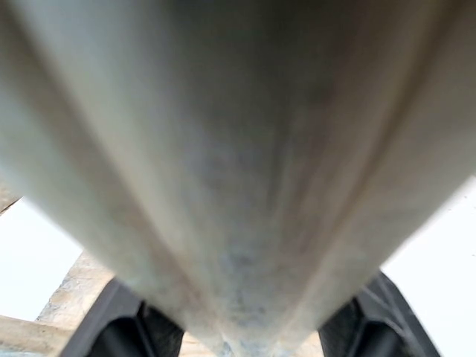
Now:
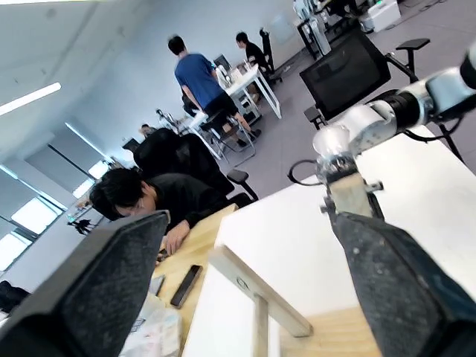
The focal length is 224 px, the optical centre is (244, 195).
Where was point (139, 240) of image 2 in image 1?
on the gripper
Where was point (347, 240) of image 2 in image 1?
on the gripper
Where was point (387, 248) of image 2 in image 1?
on the gripper
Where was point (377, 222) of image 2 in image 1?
on the gripper
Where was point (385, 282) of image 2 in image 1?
on the gripper
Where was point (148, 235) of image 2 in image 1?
on the gripper
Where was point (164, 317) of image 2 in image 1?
out of view
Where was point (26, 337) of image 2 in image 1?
on the gripper
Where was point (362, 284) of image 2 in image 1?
on the gripper
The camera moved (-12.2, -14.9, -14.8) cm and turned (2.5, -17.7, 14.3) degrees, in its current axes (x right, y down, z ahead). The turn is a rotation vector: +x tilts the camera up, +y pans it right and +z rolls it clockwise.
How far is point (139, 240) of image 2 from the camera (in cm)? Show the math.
In image 1: it moves with the camera, so can't triangulate
Depth by eye ≈ 7.4 cm
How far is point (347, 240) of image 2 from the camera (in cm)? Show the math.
In image 1: it moves with the camera, so can't triangulate
Depth by eye ≈ 8.4 cm
